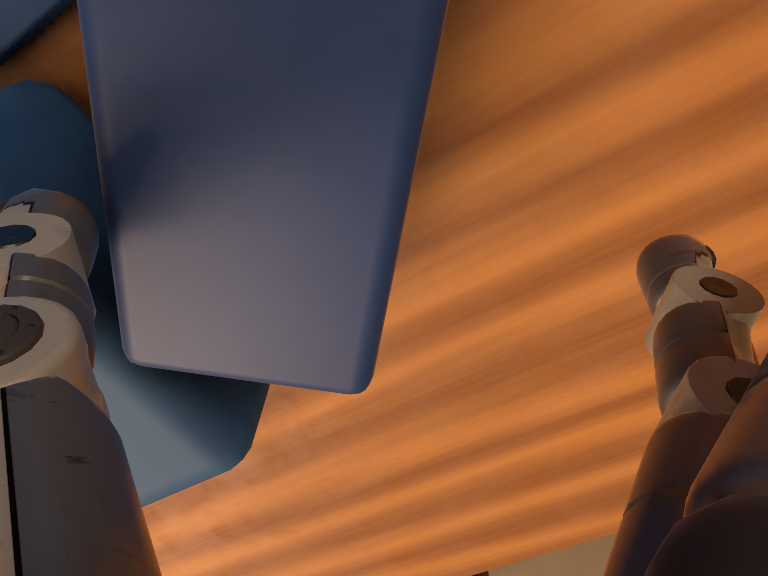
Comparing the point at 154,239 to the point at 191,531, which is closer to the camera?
the point at 154,239

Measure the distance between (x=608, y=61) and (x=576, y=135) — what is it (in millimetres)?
33

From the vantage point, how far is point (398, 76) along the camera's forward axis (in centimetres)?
13.2

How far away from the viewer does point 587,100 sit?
239 mm

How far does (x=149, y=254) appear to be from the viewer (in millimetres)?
161

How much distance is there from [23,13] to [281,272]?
0.163 m

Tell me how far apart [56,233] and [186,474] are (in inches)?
5.57

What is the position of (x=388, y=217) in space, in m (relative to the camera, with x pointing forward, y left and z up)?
(0.153, -0.001, 0.020)

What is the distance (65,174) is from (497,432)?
286mm

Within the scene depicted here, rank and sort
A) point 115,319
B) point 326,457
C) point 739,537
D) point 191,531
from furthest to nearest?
point 191,531 > point 326,457 > point 115,319 > point 739,537

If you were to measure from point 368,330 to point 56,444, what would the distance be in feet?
0.351

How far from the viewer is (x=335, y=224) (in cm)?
15.4

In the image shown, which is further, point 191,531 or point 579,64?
point 191,531

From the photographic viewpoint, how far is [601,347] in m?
0.314

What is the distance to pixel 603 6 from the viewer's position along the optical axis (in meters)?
0.219

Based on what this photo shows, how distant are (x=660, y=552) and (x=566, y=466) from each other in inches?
13.78

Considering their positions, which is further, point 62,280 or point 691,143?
point 691,143

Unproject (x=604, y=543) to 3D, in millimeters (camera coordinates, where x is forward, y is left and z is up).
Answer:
(1448, -601, -696)

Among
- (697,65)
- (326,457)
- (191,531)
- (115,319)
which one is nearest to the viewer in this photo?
(115,319)

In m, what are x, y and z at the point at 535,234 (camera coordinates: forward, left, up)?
(0.276, -0.079, 0.028)

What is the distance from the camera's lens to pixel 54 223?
0.430ft

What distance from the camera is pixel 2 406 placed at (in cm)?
8.1

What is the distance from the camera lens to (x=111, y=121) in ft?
0.459
